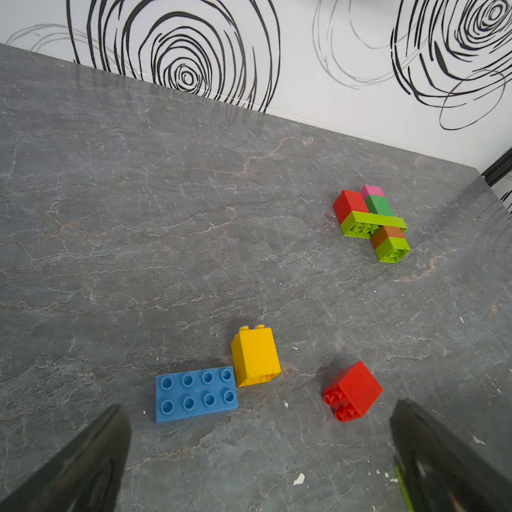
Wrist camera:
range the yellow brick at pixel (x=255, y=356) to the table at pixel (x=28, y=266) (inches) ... 8.5
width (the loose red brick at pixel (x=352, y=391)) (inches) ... 1.9
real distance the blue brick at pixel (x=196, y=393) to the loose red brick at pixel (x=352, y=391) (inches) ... 5.5
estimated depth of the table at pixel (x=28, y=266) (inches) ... 10.1
